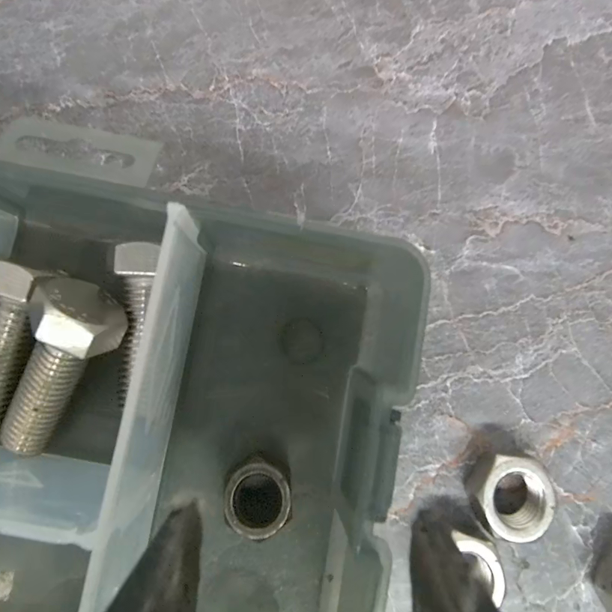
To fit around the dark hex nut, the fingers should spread 0.02 meters.
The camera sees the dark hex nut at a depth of 0.16 meters.
